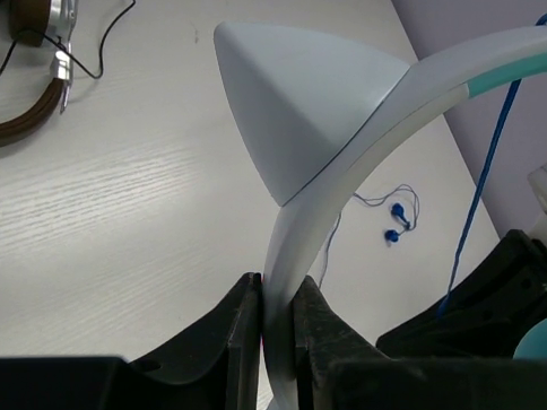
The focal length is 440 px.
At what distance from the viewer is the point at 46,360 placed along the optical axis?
35 millimetres

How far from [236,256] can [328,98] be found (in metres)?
0.389

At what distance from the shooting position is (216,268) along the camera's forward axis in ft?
1.525

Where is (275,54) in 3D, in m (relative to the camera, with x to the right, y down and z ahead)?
(0.001, -0.036, 0.109)

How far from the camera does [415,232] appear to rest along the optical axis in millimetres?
670

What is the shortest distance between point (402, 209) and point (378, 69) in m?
0.581

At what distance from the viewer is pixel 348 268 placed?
22.43 inches

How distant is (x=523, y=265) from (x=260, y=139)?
0.784 ft

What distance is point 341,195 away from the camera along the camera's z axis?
10.9 cm

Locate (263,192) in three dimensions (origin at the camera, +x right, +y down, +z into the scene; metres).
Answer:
(-0.011, -0.014, 0.528)

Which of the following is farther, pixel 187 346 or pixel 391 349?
pixel 391 349

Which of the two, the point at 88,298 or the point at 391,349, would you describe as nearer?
the point at 391,349

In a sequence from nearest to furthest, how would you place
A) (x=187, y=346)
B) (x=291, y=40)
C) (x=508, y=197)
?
(x=187, y=346)
(x=291, y=40)
(x=508, y=197)

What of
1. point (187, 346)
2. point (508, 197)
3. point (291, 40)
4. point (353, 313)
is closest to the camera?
point (187, 346)

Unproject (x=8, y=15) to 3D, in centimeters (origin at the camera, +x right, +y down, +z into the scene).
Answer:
(-23.9, -17.1, 42.0)

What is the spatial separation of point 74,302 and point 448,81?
368 millimetres

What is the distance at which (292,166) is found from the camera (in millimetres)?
111

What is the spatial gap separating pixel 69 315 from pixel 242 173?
238 mm

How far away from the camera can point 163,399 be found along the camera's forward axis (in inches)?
1.72

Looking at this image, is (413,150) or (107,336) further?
(413,150)

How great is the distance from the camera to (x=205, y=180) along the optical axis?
488mm

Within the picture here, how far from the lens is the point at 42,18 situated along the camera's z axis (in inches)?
15.05

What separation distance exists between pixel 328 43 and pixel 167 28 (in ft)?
1.502
